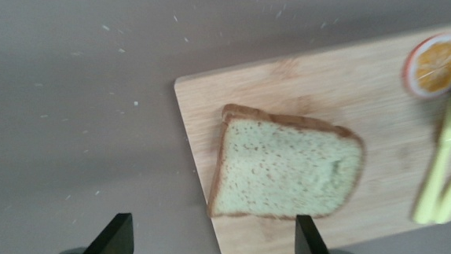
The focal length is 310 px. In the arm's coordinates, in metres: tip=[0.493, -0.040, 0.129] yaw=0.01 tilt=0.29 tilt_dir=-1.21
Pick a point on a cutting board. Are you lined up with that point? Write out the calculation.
Cutting board: at (347, 85)
Spot straight below the gripper: (209, 128)
Gap right in the picture ≈ 0.125 m
Gap up in the picture ≈ 0.036 m
Picture right, in the arm's axes = (cos(yaw), sin(yaw)) = (cos(0.01), sin(0.01)) = (1.000, 0.010)
Picture up, in the arm's axes = (-sin(yaw), cos(yaw)) = (-0.010, 1.000)
Move = gap right × picture right + gap up × picture up = 0.125 × (1.000, 0.010) + 0.036 × (-0.010, 1.000) = (0.125, 0.037) m
Goal = tip + move = (0.493, -0.040) + (0.125, 0.037) = (0.618, -0.003) m
Distance to move = √(0.125² + 0.037²) = 0.130 m
Lined up (within 0.02 m)? 0.130 ≥ 0.02, so no
